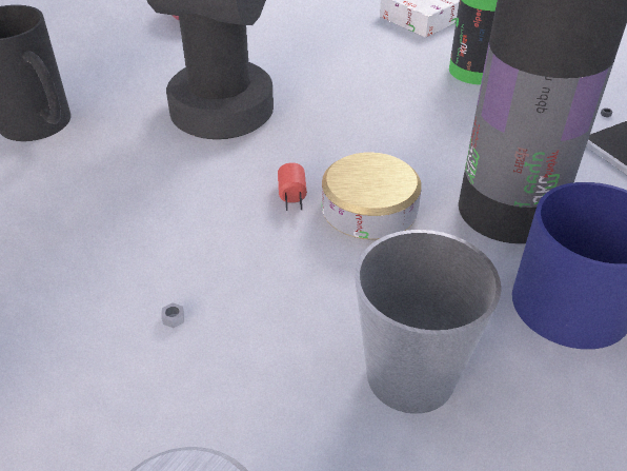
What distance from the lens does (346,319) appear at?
522 millimetres

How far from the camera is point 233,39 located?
652mm

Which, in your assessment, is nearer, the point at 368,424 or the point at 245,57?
the point at 368,424

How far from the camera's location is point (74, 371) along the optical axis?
0.48 meters

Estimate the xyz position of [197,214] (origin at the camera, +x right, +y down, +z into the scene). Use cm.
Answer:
(-10.4, -1.9, 61.1)

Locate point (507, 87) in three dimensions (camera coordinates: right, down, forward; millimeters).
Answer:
(139, -105, 502)

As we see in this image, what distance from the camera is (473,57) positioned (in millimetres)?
753

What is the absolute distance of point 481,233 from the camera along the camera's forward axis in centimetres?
59.2

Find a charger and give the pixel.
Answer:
[291, 183]

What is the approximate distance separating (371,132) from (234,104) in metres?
0.14

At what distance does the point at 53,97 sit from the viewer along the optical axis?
641 mm

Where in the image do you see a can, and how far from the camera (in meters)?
[370, 195], 0.576 meters

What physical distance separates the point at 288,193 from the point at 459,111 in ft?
0.76

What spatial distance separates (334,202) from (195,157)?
0.568 ft

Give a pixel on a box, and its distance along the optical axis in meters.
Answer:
(420, 7), 0.851 meters

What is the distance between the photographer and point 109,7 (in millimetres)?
923

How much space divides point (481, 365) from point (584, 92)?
8.01 inches

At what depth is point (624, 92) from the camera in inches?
29.90
